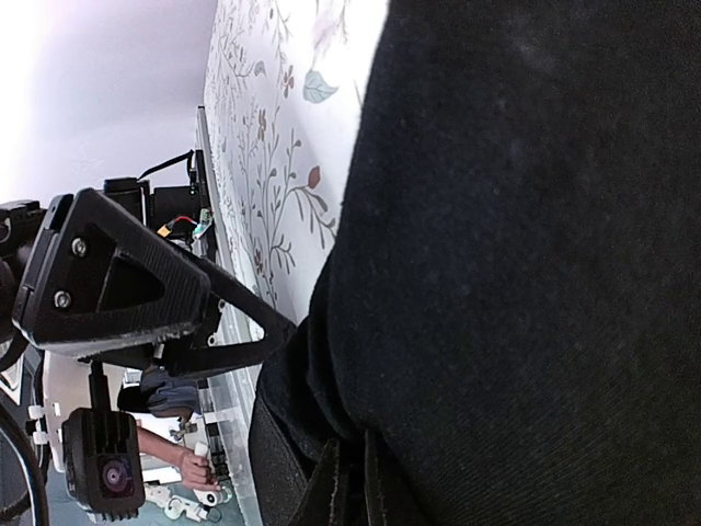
**Question:** Can you tell how far the spot at column 540, row 436 is from the camera, in centimeters? Reply in plain English.
**Answer:** 4.8cm, roughly.

**Question:** Depth order question: does the spot at column 278, row 105 come after the spot at column 332, row 496 going away from the camera? Answer yes or no.
**Answer:** Yes

**Question:** I need to know which of the spot at column 308, row 278 and the spot at column 176, row 351 is farther from the camera. Reply in plain English.
**Answer:** It's the spot at column 176, row 351.

**Question:** What's the depth to the spot at column 84, row 80, in centimeters? Reply in plain English.
**Answer:** 44.0cm or so.

**Question:** Compute the norm of the vector from the spot at column 332, row 496 to the spot at column 540, row 436. [centimeters] Reply in plain English.
**Answer:** The distance is about 4.3cm.

**Question:** Depth estimate for the spot at column 92, row 14, please. [centimeters] Reply in plain English.
**Answer:** Around 36.7cm.

